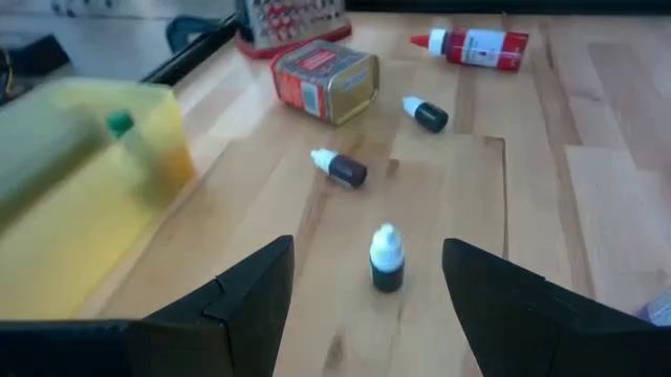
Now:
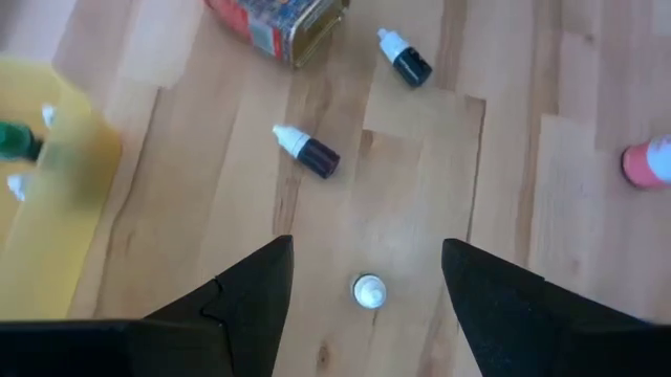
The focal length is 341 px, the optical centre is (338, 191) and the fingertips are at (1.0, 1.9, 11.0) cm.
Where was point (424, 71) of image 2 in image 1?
[439, 113]
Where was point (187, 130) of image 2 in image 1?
[243, 164]
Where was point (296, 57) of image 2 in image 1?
[336, 115]
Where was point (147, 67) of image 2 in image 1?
[228, 129]
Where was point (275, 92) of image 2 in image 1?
[317, 140]
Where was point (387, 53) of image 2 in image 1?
[409, 112]
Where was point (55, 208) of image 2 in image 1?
[120, 190]
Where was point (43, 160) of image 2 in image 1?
[127, 138]
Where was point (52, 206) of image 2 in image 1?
[119, 187]
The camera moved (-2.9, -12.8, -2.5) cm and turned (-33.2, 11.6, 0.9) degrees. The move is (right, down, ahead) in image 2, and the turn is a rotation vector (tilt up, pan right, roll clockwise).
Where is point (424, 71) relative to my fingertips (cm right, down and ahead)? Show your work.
In image 1: (439, 113)
Lens distortion: small
Without the rotation = (439, 113) rotated by (33.2, -11.6, -0.9) degrees = (386, -153)
Disparity in y = -153 - 71 = -224 px
Pixels from centre = -153 - 191 = -344 px
Depth = (focal length × move down - pixels from centre × move ahead) / disparity = (341 × (-12.8) - (-344) × (-2.5)) / (-224) = (-4364.8 - 860) / (-224) = -5224.8 / (-224) = 23.3 cm
Right of the camera = (x - centre x) × depth / focal length = (424 - 338) × 23.3 / 341 = 5.9 cm
Down from the camera = (y - centre y) × depth / focal length = (71 - 191) × 23.3 / 341 = -8.2 cm
Offset = (right, down, depth) - fingertips = (5.9, -8.2, 23.3) - (1.0, 1.9, 11.0) = (4.9, -10.1, 12.3) cm
Between the fingers? no
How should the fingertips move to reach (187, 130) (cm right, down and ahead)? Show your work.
In image 1: (243, 164)
Lens distortion: small
Without the rotation = (243, 164) rotated by (33.2, -11.6, -0.9) degrees = (119, -87)
Disparity in y = -87 - 130 = -217 px
Pixels from centre = -87 - 191 = -278 px
Depth = (focal length × move down - pixels from centre × move ahead) / disparity = (341 × (-12.8) - (-278) × (-2.5)) / (-217) = (-4364.8 - 695) / (-217) = -5059.8 / (-217) = 23.3 cm
Right of the camera = (x - centre x) × depth / focal length = (187 - 338) × 23.3 / 341 = -10.3 cm
Down from the camera = (y - centre y) × depth / focal length = (130 - 191) × 23.3 / 341 = -4.2 cm
Offset = (right, down, depth) - fingertips = (-10.3, -4.2, 23.3) - (1.0, 1.9, 11.0) = (-11.3, -6.1, 12.3) cm
Between the fingers? no
